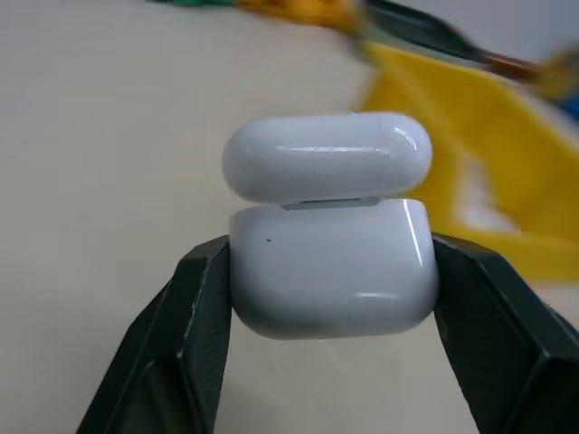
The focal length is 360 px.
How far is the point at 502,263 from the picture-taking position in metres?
0.07

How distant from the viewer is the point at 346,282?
0.08m

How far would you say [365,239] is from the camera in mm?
85

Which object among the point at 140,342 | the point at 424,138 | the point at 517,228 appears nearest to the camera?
the point at 140,342

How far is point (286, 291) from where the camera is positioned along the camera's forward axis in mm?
81

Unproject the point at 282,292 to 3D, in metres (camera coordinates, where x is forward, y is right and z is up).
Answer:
(0.081, -0.001, -0.016)

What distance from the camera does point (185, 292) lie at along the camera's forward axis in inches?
2.68

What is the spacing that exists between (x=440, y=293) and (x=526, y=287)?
23 mm

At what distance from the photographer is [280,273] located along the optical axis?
0.08m

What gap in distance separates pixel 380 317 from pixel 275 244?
2.9 cm

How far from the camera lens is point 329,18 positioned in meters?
0.51

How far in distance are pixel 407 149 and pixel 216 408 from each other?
69 millimetres

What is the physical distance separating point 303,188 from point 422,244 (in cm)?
3.2

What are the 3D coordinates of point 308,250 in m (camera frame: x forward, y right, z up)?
(0.084, 0.005, -0.007)

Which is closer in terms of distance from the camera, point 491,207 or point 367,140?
point 367,140

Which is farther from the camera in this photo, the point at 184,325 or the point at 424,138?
the point at 424,138

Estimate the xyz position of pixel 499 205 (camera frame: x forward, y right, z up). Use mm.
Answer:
(278, 166, 11)

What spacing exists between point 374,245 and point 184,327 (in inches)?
1.81

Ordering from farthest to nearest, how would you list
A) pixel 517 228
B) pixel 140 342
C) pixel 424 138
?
1. pixel 517 228
2. pixel 424 138
3. pixel 140 342

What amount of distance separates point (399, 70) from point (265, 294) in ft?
0.75

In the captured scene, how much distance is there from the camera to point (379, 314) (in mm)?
81

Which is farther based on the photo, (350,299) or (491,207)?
(491,207)

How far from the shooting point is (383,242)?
8.5 centimetres
